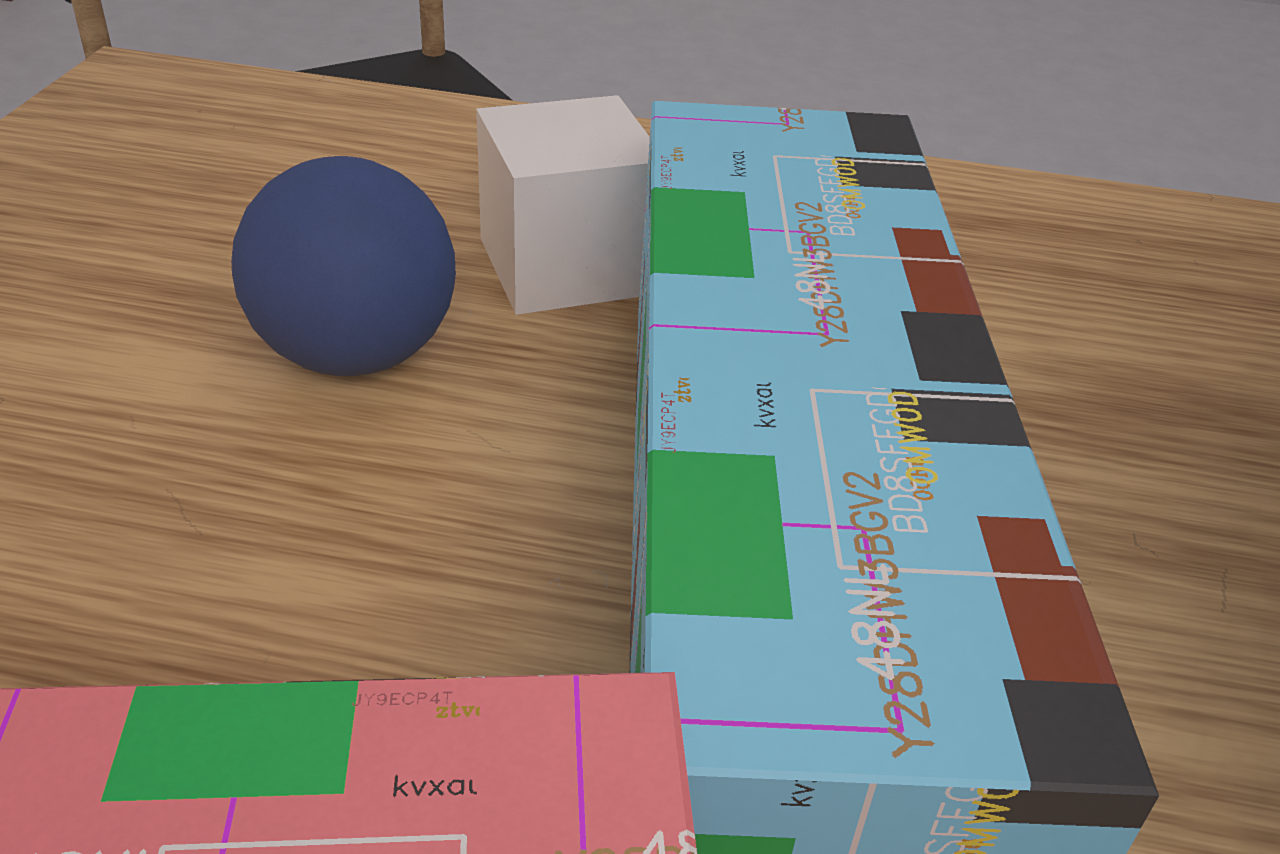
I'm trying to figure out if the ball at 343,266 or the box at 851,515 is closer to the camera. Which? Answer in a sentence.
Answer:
The box is closer.
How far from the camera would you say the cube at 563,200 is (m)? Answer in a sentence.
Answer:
That's 0.332 m.
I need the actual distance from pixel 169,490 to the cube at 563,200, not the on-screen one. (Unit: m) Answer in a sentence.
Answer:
They're about 0.128 m apart.
